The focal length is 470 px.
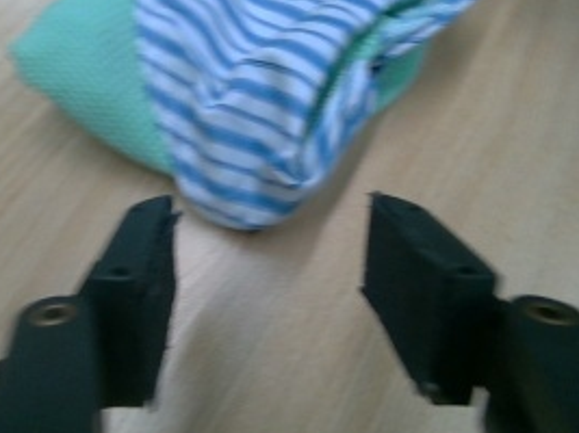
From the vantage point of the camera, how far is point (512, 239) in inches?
6.48

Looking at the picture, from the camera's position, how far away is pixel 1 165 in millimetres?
152

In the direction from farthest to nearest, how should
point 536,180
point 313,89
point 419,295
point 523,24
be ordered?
1. point 523,24
2. point 536,180
3. point 313,89
4. point 419,295

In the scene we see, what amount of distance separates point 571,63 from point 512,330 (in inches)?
6.83

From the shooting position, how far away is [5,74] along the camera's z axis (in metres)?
0.169

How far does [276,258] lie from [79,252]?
63 mm

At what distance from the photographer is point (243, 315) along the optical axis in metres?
0.142

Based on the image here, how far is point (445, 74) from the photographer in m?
0.193

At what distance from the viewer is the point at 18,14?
7.19 inches

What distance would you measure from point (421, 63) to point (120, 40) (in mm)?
116

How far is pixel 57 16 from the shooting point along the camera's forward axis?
0.481 ft

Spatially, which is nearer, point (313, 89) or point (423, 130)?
point (313, 89)

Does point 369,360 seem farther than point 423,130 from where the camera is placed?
No

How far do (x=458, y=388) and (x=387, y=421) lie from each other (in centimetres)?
6.2

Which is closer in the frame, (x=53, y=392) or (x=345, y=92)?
(x=53, y=392)

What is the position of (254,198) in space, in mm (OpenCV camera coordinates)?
(-11, -6, 142)

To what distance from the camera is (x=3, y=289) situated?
135mm

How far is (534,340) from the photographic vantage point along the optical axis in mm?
66

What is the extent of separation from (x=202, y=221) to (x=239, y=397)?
5.5 centimetres

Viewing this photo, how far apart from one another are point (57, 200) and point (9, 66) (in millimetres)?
67

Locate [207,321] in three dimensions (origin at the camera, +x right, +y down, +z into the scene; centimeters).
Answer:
(-2.5, 3.1, 14.0)

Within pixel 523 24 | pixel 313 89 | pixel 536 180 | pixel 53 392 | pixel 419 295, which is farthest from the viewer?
pixel 523 24

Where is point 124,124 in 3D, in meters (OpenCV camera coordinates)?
(-0.054, -0.030, 0.148)
